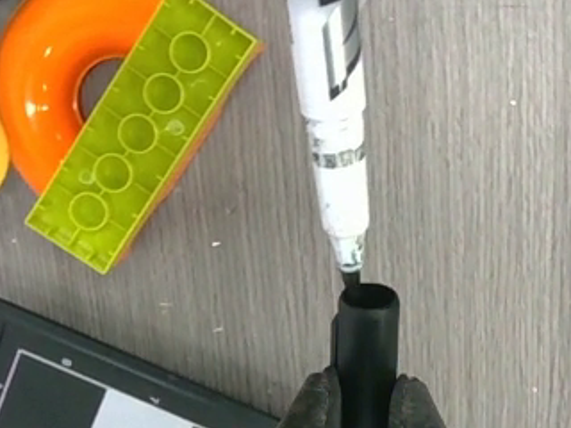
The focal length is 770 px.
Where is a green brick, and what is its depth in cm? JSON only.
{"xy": [145, 127], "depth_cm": 25.9}
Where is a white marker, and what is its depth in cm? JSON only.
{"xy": [325, 11], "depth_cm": 10.2}
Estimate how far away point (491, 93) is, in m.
0.286
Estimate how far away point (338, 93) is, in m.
0.109
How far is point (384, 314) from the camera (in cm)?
13.2
